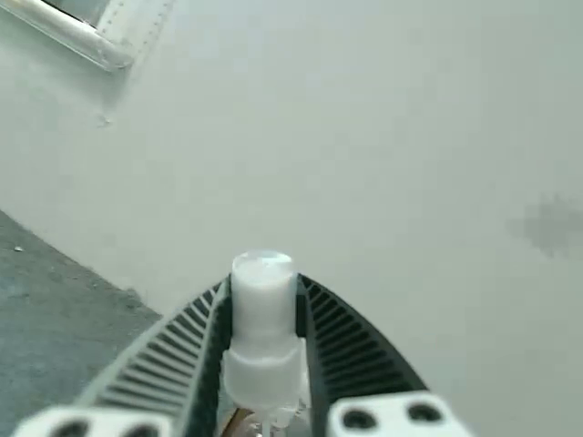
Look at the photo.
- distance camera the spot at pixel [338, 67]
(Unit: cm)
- 50.3 cm
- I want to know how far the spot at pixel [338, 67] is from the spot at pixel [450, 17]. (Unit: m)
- 0.139 m
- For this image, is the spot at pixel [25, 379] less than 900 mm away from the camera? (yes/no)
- Yes
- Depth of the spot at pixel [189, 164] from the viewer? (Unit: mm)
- 541 mm
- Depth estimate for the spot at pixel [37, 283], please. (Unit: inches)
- 19.4 in
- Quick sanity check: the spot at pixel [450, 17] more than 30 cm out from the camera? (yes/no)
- Yes
